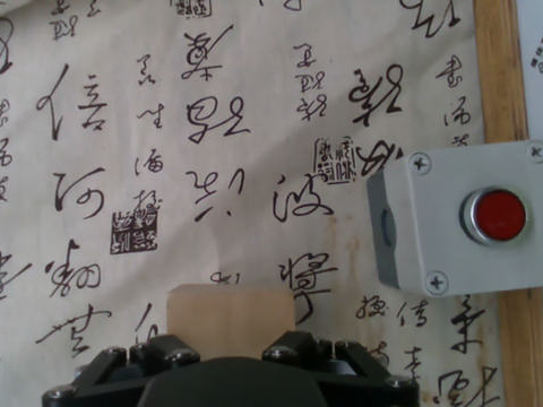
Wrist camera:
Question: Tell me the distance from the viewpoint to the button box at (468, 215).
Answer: 0.253 meters

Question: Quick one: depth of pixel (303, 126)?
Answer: 0.339 meters

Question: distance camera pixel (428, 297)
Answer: 0.338 meters

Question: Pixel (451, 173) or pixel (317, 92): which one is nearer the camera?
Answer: Pixel (451, 173)

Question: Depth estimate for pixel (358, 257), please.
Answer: 0.336 meters

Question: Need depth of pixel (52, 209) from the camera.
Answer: 0.323 meters

